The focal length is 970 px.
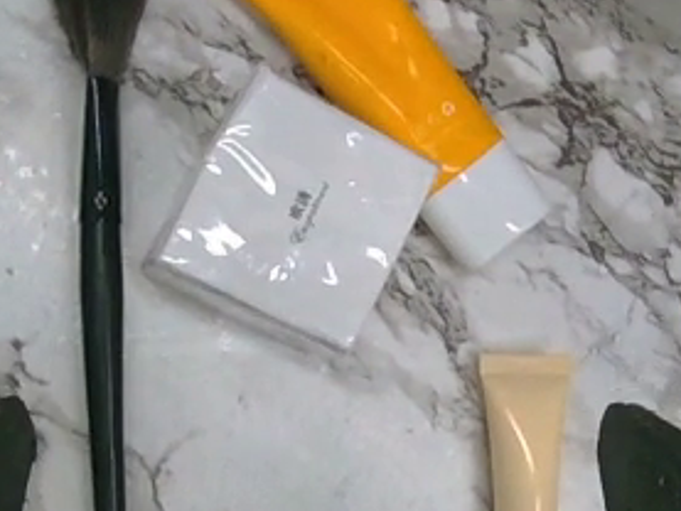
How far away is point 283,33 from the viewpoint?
11.36 inches

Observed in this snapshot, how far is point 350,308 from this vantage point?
0.248m

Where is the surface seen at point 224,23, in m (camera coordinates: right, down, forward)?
(-0.034, -0.069, 0.293)

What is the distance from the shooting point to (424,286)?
11.99 inches

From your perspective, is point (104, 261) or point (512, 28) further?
point (512, 28)

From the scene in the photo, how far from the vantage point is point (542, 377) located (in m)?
0.302

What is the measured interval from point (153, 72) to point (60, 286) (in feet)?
0.223

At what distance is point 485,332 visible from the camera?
1.013ft

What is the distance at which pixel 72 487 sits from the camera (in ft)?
0.893

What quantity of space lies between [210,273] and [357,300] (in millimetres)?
38

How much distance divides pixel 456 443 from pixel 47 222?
0.141 metres

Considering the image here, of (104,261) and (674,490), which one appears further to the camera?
(104,261)

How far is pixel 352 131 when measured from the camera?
25.1 centimetres

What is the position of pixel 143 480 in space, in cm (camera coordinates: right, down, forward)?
(-5.7, 6.5, 27.8)

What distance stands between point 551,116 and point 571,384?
89mm

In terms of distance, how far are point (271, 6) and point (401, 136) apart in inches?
2.12

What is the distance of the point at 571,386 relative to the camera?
31.6 centimetres

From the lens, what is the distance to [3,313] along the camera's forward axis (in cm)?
27.1

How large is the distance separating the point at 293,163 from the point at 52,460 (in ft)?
0.360

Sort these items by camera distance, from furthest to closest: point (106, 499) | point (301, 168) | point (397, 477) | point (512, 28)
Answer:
1. point (512, 28)
2. point (397, 477)
3. point (106, 499)
4. point (301, 168)

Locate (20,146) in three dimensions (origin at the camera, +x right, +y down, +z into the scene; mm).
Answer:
(-90, -31, 275)

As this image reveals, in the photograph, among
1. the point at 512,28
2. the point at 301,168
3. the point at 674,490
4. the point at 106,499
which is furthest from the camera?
the point at 512,28

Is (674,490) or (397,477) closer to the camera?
(674,490)
